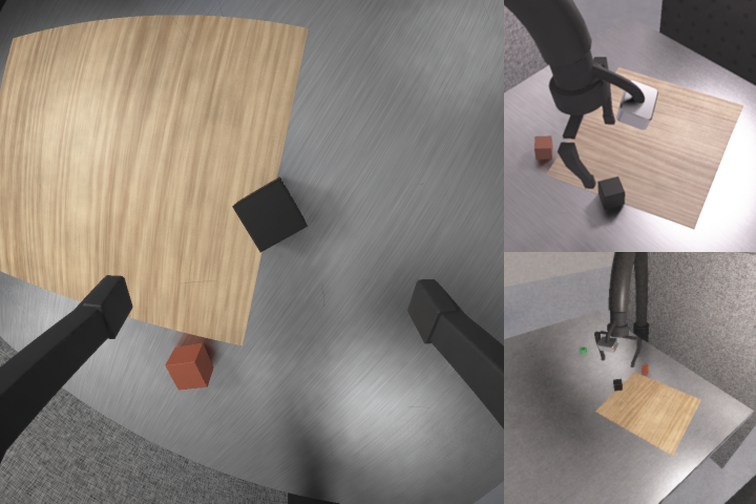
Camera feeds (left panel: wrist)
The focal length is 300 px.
range to the cube at pixel <270, 214>: 6.7 inches
